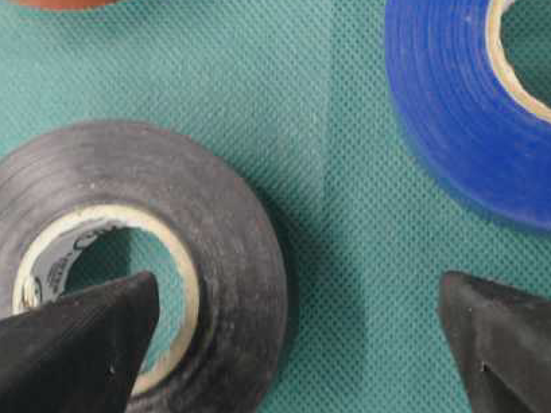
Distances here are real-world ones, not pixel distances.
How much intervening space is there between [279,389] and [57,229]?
0.181 feet

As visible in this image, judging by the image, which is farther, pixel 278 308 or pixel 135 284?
pixel 278 308

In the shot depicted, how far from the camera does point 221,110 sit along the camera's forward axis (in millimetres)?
186

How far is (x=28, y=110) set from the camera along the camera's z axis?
0.191 m

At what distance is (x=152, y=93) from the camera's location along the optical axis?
0.619ft

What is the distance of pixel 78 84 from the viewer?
7.50 inches

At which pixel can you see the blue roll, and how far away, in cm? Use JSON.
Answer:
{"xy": [461, 93], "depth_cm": 16.2}

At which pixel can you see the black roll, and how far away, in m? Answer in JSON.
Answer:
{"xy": [217, 256], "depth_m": 0.165}

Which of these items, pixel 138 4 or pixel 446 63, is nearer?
pixel 446 63

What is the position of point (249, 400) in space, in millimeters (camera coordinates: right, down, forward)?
(-5, 36, 161)

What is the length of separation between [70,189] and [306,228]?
48mm

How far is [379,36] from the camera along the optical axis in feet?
0.601

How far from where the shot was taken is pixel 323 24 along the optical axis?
0.185m

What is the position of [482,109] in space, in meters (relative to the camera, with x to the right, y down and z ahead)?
(0.038, -0.018, 0.161)

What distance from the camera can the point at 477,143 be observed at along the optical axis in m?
0.160

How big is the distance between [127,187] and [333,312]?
49mm

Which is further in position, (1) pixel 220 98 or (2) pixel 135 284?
(1) pixel 220 98

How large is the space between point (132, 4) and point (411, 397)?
10.2cm

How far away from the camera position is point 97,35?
19.1cm
